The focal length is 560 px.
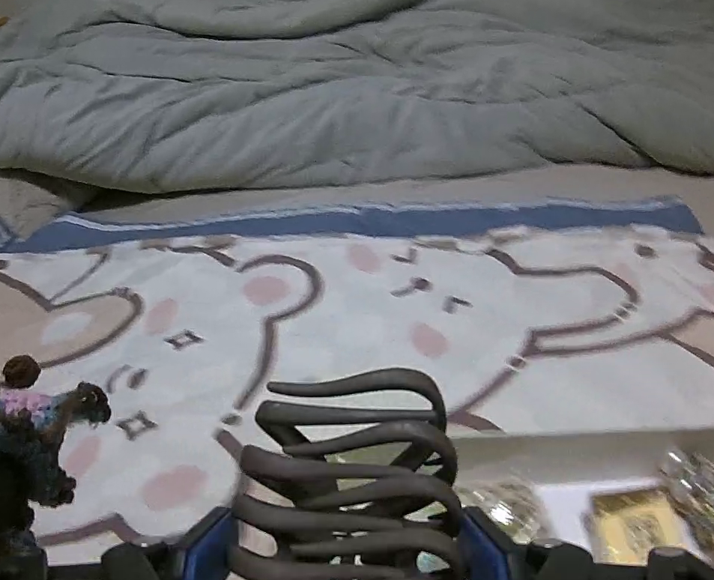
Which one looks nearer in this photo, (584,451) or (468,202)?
(584,451)

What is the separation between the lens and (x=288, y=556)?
114 mm

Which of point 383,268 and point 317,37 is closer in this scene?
point 383,268

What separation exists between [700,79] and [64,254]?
97.7 centimetres

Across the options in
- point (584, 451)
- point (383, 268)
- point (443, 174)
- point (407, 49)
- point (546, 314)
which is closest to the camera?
point (584, 451)

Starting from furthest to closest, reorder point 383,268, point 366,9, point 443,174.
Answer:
point 366,9 → point 443,174 → point 383,268

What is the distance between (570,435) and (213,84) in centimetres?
72.4

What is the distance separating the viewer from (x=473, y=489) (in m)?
0.30

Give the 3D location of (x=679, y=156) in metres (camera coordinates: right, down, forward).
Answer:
(0.469, -0.215, 0.710)

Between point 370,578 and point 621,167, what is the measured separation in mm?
771

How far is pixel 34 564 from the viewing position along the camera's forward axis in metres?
0.07

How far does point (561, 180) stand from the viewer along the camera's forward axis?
70.8cm

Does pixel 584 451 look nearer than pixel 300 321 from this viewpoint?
Yes

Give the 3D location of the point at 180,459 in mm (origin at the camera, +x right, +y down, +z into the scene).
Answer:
(-131, 123, 384)

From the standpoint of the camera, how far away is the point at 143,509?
1.148 feet

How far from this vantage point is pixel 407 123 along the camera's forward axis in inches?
29.20

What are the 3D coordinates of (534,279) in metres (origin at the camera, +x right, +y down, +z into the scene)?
(0.169, -0.013, 0.517)

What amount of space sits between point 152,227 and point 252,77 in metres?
0.31

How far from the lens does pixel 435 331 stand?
477 millimetres

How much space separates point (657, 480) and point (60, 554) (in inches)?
16.52

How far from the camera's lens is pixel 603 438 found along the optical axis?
31.8cm

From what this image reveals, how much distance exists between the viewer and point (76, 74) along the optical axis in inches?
30.77

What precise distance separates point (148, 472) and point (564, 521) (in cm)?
29.5
